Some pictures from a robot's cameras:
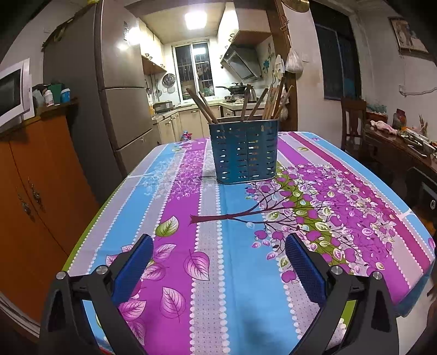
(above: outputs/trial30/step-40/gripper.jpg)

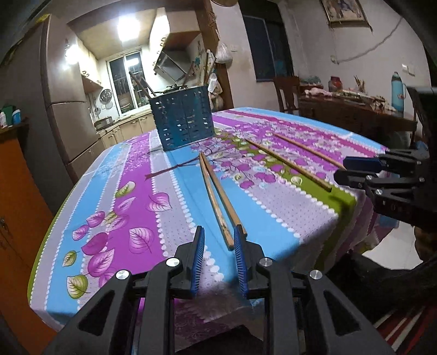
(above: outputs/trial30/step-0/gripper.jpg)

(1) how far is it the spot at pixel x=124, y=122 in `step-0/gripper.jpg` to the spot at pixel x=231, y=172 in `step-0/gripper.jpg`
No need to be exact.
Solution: 3.13 metres
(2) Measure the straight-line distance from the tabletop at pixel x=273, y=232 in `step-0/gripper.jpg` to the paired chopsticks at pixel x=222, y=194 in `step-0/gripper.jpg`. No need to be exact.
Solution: 0.08 metres
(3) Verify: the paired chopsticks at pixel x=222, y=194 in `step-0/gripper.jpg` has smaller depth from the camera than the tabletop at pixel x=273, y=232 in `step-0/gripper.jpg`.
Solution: no
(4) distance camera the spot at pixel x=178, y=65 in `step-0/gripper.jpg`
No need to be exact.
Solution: 1.90 metres
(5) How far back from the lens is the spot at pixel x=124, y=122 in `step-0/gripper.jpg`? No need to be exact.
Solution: 2.59 metres
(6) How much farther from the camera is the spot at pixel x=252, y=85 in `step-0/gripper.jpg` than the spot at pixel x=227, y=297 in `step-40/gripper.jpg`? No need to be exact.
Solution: 1.41 metres
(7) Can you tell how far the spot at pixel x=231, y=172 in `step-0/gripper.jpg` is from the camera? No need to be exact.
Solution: 0.26 metres
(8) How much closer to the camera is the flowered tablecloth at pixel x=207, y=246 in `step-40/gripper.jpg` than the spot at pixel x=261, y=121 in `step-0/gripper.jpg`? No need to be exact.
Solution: 0.25 metres
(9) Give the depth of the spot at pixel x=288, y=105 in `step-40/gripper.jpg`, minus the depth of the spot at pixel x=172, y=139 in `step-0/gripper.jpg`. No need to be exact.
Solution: 1.01 metres
